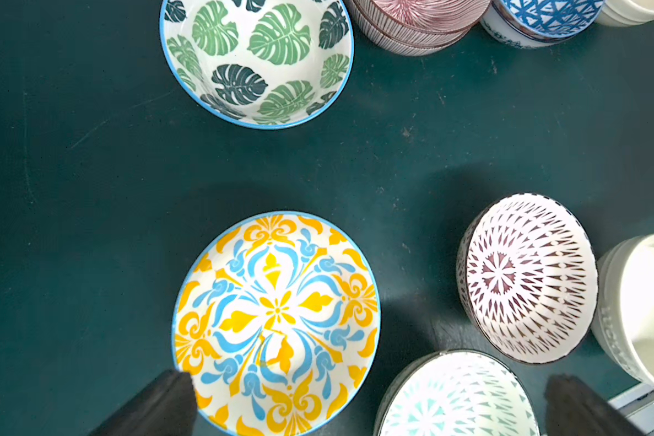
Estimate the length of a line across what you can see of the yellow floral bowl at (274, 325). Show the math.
Real span ≈ 11.9 cm
Edge pixels: (228, 229), (327, 422)
Span in pixels = √((327 − 228)² + (422 − 229)²) = 217 px
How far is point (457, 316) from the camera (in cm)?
30.4
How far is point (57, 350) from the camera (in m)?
0.229
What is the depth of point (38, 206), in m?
0.237
